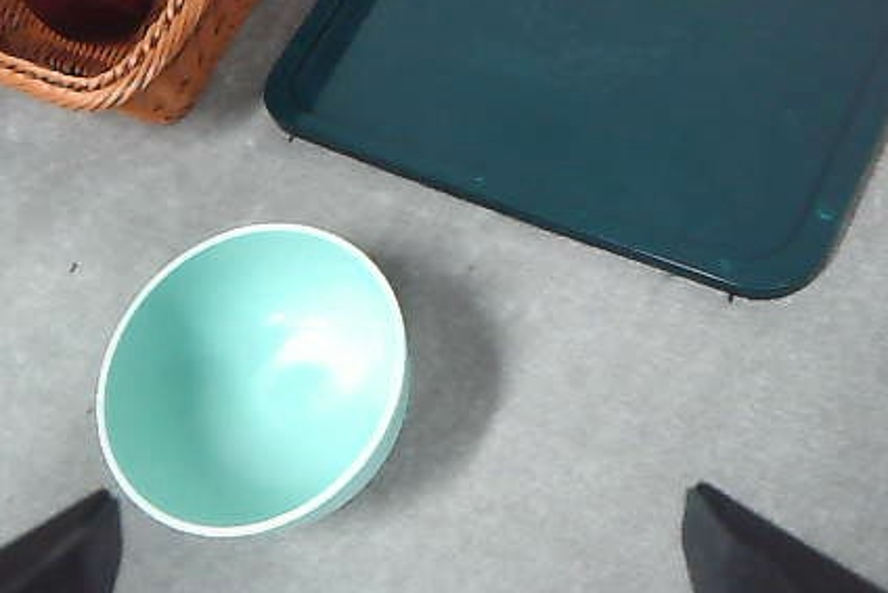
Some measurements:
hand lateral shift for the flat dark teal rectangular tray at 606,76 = right 0.089 m
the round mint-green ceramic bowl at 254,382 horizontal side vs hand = left
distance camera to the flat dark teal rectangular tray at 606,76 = 0.414 m
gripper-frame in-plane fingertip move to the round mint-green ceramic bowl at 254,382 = left 0.062 m / down 0.106 m
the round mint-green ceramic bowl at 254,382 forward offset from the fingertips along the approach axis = 0.248 m
